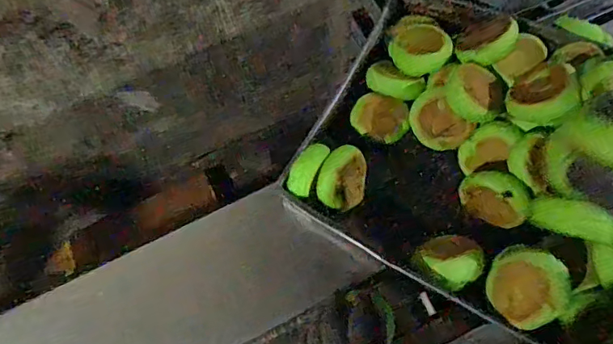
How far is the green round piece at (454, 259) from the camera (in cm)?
55.0
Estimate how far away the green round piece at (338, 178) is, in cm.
58.7
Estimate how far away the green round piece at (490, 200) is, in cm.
55.7
